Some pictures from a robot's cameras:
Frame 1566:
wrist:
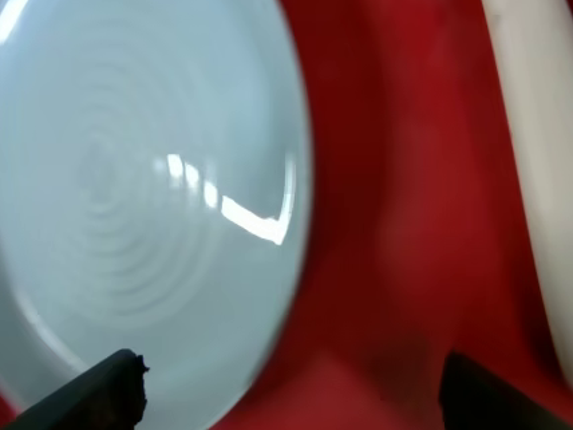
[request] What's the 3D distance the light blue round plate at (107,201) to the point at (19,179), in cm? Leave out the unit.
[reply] 5.4
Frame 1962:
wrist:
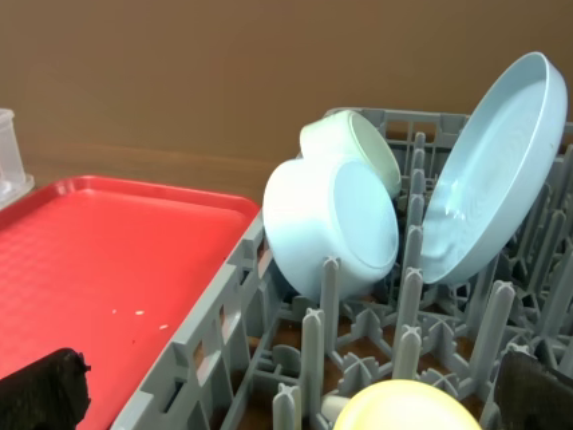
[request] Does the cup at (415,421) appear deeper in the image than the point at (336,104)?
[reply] Nope
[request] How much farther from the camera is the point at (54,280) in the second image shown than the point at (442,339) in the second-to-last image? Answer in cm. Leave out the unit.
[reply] 30.5
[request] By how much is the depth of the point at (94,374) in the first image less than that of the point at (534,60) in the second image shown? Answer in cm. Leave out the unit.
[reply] 22.4
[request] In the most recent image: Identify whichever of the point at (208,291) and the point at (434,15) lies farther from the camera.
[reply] point at (434,15)
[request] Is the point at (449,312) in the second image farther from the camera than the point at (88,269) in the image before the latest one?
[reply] Yep
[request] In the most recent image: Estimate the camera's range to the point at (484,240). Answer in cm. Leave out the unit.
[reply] 26.1
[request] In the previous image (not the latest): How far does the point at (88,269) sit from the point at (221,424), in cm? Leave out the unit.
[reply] 7.5
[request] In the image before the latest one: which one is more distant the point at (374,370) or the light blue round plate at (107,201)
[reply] light blue round plate at (107,201)
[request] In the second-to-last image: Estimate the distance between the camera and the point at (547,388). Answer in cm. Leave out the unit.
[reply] 9.6
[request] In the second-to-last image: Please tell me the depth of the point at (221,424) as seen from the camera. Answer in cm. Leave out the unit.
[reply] 14.4
